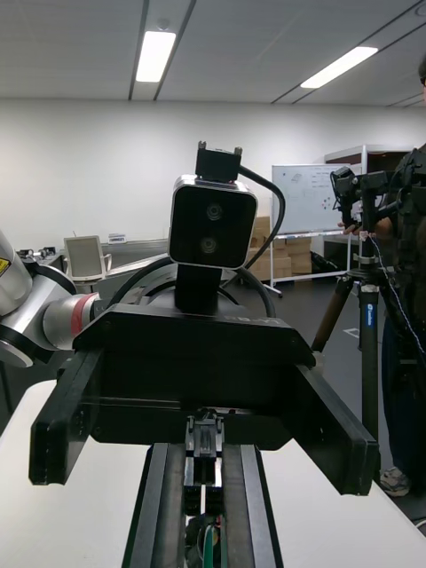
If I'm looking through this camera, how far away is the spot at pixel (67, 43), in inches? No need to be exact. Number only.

143

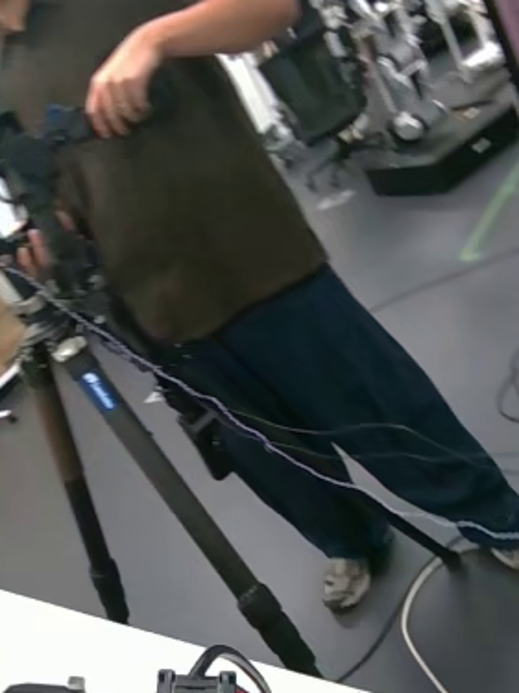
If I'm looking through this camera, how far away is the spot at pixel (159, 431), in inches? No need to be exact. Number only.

130

